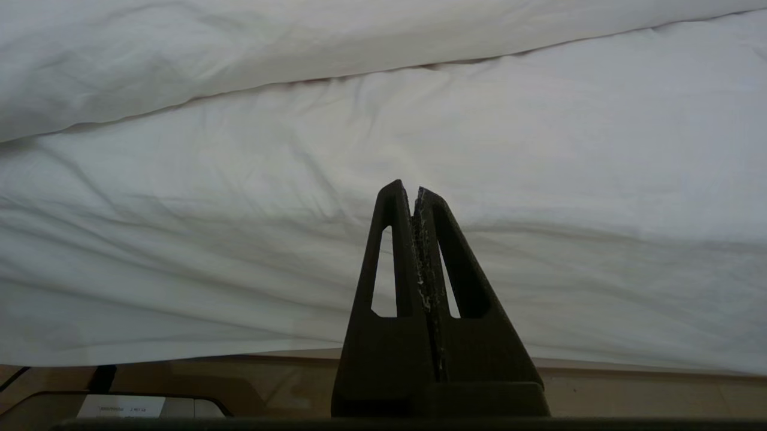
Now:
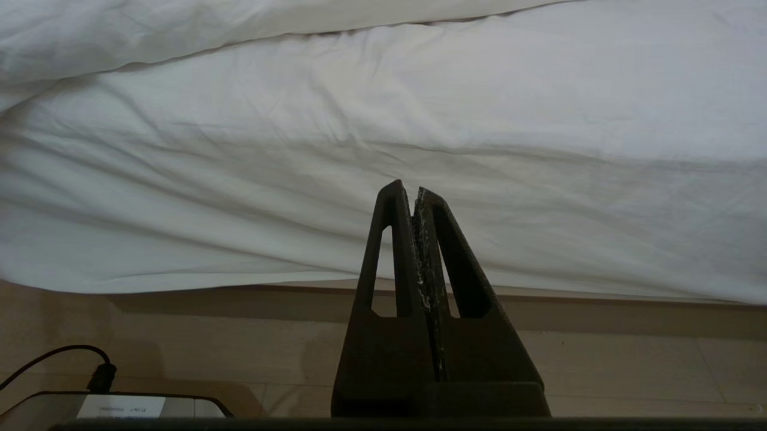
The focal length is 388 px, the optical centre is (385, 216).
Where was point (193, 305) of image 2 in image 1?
hidden
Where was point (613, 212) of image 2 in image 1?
[649, 293]
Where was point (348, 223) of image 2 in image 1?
[336, 298]
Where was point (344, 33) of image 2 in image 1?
[334, 81]
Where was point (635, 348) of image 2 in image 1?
[653, 396]
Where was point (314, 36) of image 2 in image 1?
[298, 84]
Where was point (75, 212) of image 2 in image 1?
[26, 282]
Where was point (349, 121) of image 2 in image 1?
[338, 195]
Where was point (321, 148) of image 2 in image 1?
[305, 225]
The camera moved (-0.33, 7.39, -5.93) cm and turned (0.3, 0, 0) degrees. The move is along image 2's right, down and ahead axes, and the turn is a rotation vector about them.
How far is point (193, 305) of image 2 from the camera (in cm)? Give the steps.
Match in image 1: hidden, so can't triangulate
Estimated depth: about 81.5 cm
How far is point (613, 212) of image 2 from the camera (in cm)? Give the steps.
Match in image 1: (649, 293)
Lens distortion: small
With the camera's turn undone = (649, 293) rotated by (-0.3, 0, 0) degrees = (649, 295)
Shift in y = 295 - 212 = 83 px
Pixels from centre = 295 - 216 = 79 px
Depth = (focal length * move down - pixels from centre * move ahead) / shift = (388 * 7.39 - 79 * (-5.93)) / 83 = (2867.32 - (-468.47)) / 83 = 3335.79 / 83 = 40.2 cm
